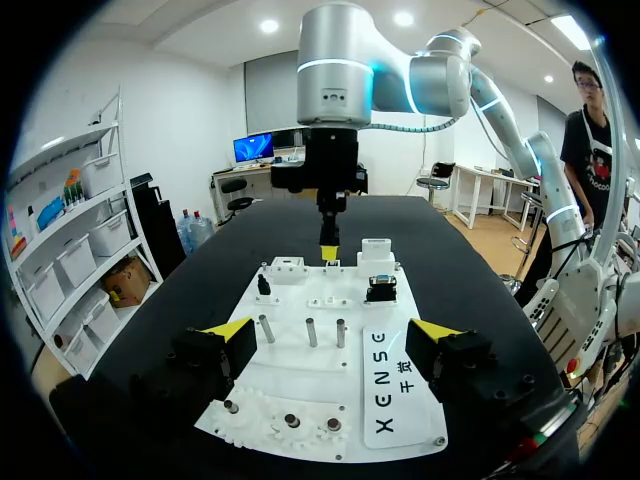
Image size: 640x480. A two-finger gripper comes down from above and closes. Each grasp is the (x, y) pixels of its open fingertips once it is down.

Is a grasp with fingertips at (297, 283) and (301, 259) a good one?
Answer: Yes

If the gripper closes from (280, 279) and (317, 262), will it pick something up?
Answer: No

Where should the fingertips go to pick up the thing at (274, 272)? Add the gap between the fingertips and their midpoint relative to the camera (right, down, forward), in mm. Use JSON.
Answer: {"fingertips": [[267, 270], [310, 271]], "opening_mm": 77, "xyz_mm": [-70, 46, 351]}

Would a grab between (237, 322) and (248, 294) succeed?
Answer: No

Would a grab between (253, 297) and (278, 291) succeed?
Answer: Yes

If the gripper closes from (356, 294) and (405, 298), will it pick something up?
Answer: Yes

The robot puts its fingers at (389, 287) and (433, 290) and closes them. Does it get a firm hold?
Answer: No

